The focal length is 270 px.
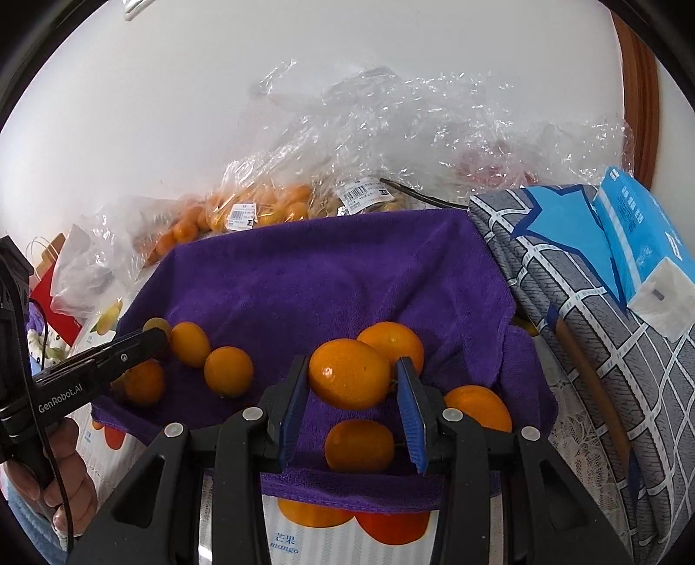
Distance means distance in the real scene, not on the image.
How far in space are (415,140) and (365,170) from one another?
0.256 ft

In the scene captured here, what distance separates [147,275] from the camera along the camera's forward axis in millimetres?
315

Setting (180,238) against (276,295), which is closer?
(276,295)

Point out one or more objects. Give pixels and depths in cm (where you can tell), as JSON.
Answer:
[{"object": "orange kumquat", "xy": [349, 373], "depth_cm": 9.9}, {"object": "blue tissue pack", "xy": [642, 234]}, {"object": "grey checked cloth", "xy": [564, 296], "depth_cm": 11.9}, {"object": "towel", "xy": [329, 278], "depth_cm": 22.4}]

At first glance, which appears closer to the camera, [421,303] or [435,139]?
[421,303]

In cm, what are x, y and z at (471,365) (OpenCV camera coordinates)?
(6.8, 4.0, 13.9)

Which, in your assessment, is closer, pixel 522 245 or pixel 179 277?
pixel 522 245

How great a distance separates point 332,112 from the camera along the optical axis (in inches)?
11.42

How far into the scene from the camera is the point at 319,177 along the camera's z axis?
0.312m

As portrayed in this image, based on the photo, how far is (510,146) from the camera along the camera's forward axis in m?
0.253

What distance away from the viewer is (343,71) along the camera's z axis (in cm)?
26.2

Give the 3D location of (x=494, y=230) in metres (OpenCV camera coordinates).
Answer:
(0.105, -0.048, 0.174)

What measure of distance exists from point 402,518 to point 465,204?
0.251 metres

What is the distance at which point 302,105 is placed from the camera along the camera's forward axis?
291mm

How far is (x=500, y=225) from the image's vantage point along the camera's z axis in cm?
16.7

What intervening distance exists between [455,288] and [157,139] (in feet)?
1.737

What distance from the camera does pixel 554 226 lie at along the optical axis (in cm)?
16.4

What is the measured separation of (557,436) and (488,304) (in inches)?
3.74
